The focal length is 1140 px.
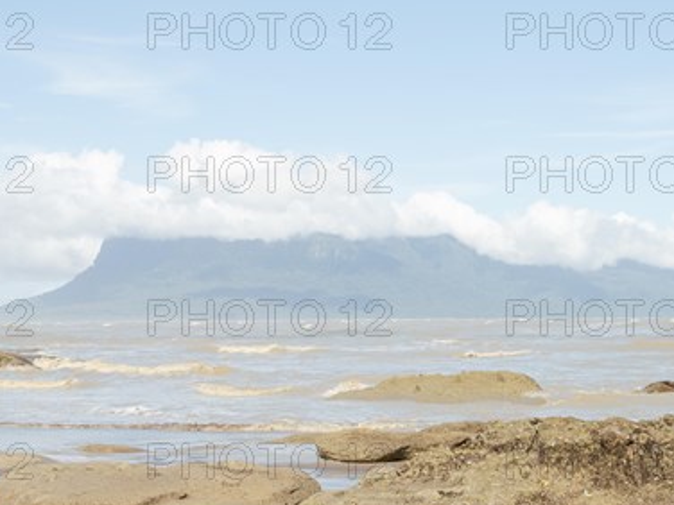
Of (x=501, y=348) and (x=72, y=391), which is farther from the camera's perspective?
(x=501, y=348)

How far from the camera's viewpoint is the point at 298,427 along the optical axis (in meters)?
19.3

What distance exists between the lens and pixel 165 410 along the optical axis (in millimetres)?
22858

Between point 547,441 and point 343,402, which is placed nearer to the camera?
point 547,441

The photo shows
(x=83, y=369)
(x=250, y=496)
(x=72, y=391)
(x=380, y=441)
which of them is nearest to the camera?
(x=250, y=496)

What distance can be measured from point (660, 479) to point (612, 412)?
533 inches

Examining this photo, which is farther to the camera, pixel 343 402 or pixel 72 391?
pixel 72 391

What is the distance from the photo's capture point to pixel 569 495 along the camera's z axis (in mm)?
8666

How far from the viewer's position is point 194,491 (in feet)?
34.3

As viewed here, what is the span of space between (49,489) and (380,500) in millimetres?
3288

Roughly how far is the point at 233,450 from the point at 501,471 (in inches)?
263

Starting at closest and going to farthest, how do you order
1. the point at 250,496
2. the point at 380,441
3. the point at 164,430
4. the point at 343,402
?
the point at 250,496, the point at 380,441, the point at 164,430, the point at 343,402

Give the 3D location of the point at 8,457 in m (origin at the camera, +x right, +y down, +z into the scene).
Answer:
(-3.99, 2.49, 13.82)

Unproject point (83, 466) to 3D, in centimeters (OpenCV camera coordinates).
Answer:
(-251, 212, 1131)

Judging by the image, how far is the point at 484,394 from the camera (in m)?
24.1

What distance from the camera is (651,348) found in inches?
2022

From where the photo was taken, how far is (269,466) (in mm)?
12578

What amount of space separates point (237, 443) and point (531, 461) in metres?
7.90

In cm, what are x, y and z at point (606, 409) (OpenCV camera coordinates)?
(534, 311, 2270)

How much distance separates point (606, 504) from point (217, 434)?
10.4 metres

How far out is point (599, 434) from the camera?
9.16 meters

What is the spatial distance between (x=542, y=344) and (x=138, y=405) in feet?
131

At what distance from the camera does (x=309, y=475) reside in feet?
39.9
